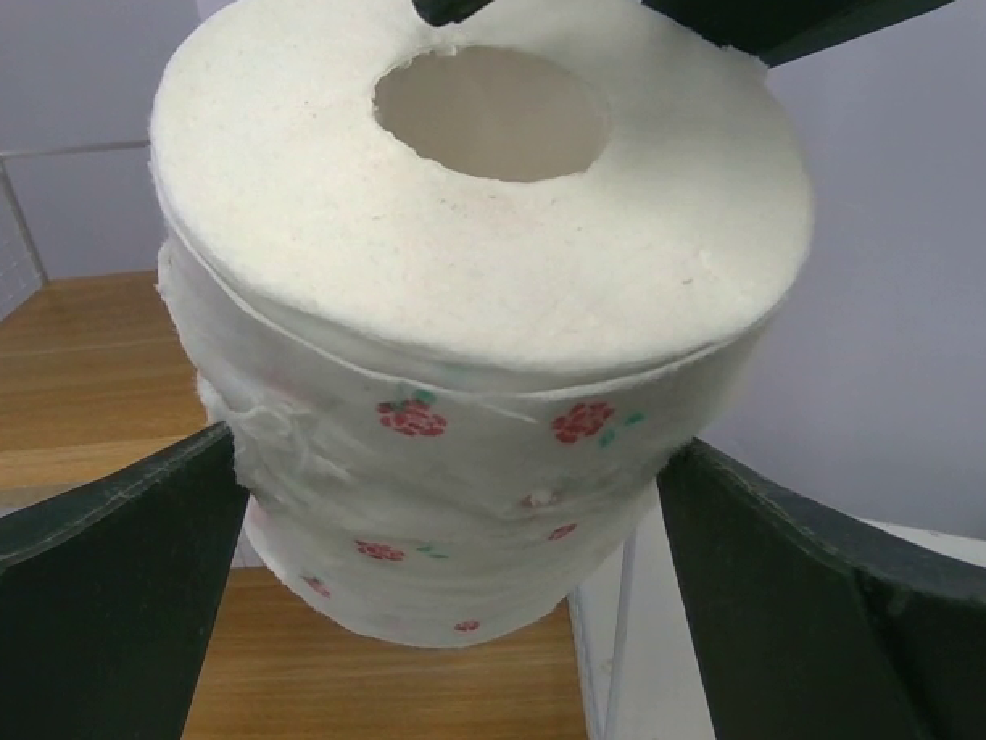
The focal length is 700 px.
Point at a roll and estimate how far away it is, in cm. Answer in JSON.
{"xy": [487, 203], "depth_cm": 9.5}
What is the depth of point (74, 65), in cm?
49.6
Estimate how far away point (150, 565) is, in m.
0.104
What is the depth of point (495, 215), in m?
0.094
